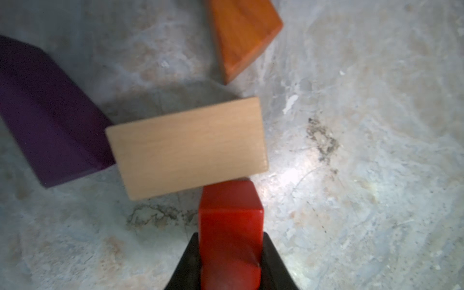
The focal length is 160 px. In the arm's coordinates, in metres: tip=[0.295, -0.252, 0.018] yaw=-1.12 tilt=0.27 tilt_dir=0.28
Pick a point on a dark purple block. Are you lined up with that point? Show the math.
Dark purple block: at (50, 113)
Going straight down, the gripper lands at: (228, 228)
Gap right in the picture: about -0.069 m
Gap up in the picture: about 0.069 m
Picture right, in the arm's axes = (cos(yaw), sin(yaw)) = (cos(-1.12), sin(-1.12)) = (0.436, -0.900)
Picture up, in the arm's axes = (-sin(yaw), cos(yaw)) = (0.900, 0.436)
Move = gap right * picture right + gap up * picture up = -0.069 * (0.436, -0.900) + 0.069 * (0.900, 0.436) = (0.032, 0.092) m
Target = tip + move = (0.295, -0.252) + (0.032, 0.092) = (0.327, -0.160) m
Length of the move = sqrt(0.032^2 + 0.092^2) = 0.097 m
Lined up (within 0.02 m)? 0.097 >= 0.02, so no
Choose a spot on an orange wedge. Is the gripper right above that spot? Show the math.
Orange wedge: at (243, 35)
Going straight down, the gripper lands at: (228, 228)
Gap right in the picture: about 0.004 m
Gap up in the picture: about 0.094 m
Picture right, in the arm's axes = (cos(yaw), sin(yaw)) = (cos(-1.12), sin(-1.12)) = (0.436, -0.900)
Picture up, in the arm's axes = (-sin(yaw), cos(yaw)) = (0.900, 0.436)
Move = gap right * picture right + gap up * picture up = 0.004 * (0.436, -0.900) + 0.094 * (0.900, 0.436) = (0.086, 0.037) m
Target = tip + move = (0.295, -0.252) + (0.086, 0.037) = (0.381, -0.215) m
Length of the move = sqrt(0.086^2 + 0.037^2) = 0.094 m
Lined up (within 0.02 m)? 0.094 >= 0.02, so no
